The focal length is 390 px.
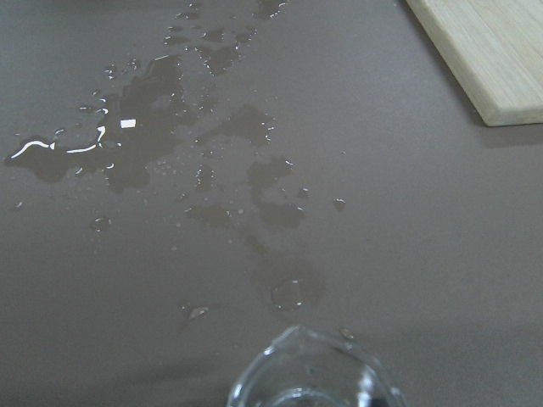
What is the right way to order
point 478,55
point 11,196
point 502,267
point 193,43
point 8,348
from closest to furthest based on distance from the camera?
point 8,348, point 502,267, point 11,196, point 478,55, point 193,43

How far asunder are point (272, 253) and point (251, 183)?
0.05 meters

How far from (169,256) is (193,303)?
32 mm

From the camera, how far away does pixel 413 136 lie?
27.5cm

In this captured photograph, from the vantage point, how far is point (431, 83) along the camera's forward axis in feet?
1.02

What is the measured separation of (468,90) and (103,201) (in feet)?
0.89

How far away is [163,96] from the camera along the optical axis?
298mm

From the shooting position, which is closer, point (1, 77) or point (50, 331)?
point (50, 331)

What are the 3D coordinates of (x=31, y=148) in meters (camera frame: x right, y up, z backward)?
(-0.162, 0.036, -0.264)

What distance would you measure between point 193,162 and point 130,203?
0.158 feet

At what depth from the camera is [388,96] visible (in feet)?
0.98

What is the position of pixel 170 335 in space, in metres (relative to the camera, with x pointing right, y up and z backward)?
(-0.050, -0.065, -0.191)

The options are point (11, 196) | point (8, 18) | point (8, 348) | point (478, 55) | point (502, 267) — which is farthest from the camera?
point (8, 18)

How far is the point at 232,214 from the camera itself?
9.22 inches

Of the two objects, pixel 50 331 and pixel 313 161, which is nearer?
pixel 50 331

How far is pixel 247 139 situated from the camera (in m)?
0.27

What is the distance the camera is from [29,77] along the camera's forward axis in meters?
0.31

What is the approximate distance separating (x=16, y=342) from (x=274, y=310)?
125 mm

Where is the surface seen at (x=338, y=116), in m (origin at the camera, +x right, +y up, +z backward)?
(0.048, 0.063, -0.286)

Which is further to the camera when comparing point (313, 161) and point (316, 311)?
point (313, 161)

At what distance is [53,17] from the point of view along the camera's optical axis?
0.36m

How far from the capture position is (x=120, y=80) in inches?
12.18

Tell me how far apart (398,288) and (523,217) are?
0.10 metres
